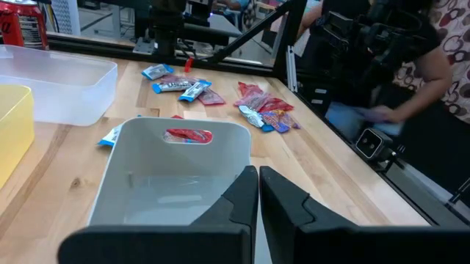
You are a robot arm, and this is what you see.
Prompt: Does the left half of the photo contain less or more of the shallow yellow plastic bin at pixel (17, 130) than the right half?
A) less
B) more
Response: B) more

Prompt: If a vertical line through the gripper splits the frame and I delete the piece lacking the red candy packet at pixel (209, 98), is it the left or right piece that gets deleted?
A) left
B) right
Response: B) right

